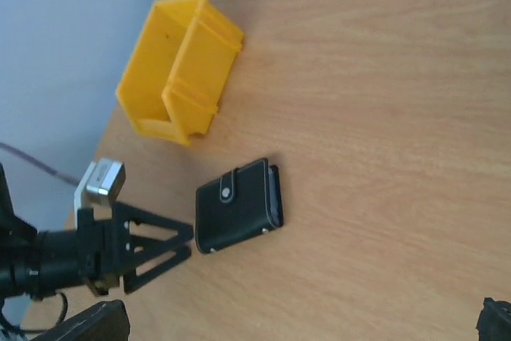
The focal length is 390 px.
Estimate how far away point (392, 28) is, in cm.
38.5
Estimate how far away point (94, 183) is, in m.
0.398
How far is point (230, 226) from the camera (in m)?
0.400
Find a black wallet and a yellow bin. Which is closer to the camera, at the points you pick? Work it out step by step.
Black wallet: pixel (239, 207), depth: about 40.0 cm
Yellow bin: pixel (188, 45), depth: about 44.8 cm
Compare the depths: 40.0 < 44.8
Answer: black wallet
